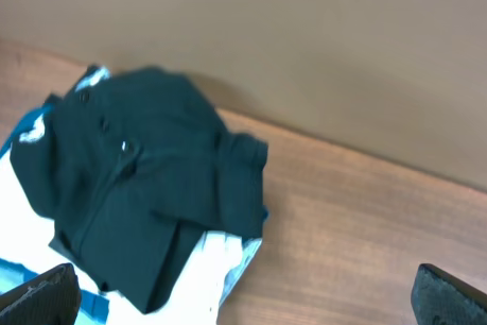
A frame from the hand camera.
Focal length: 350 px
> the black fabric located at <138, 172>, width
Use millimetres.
Probably around 165mm.
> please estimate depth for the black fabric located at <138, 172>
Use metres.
0.274m from the camera.
